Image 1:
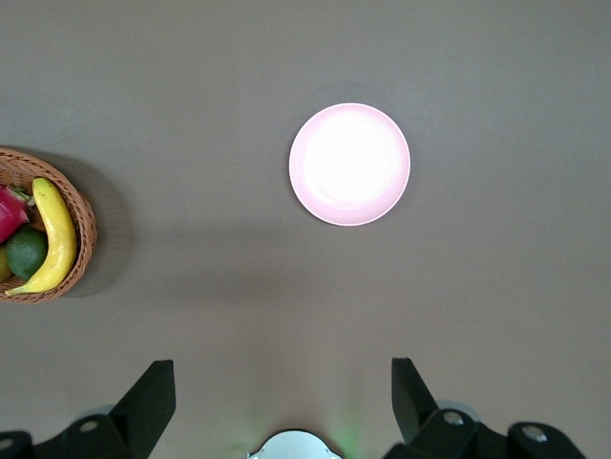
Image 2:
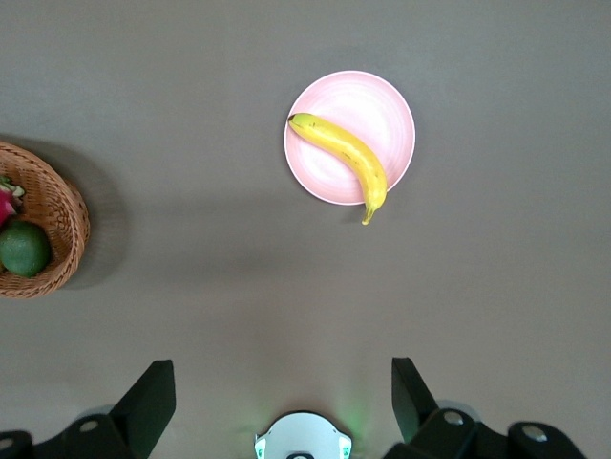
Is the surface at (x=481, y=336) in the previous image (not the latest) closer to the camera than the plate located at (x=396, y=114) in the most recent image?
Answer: No
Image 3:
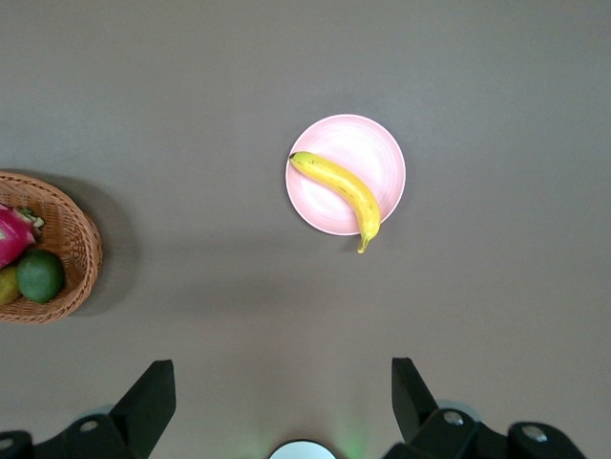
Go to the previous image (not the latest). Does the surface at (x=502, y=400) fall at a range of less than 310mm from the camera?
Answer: No
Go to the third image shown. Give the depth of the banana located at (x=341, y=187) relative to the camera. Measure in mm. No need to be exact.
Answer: 600
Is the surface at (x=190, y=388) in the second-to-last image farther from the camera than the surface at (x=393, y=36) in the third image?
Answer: Yes
